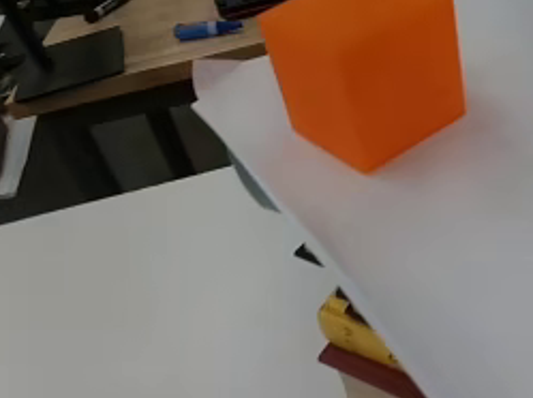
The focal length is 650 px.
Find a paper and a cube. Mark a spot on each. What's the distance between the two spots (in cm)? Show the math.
Paper: at (489, 274), depth ≈ 15.0 cm
Cube: at (362, 58), depth ≈ 16.7 cm
Offset in the image plane ≈ 6.1 cm
Depth offset = 16.7 - 15.0 = 1.7 cm
Straight-line distance = sqrt(offset in the image plane^2 + depth offset^2) = sqrt(6.1^2 + 1.7^2) = 6.3 cm
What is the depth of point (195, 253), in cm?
44.0
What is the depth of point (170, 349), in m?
0.379
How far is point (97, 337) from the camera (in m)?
0.400
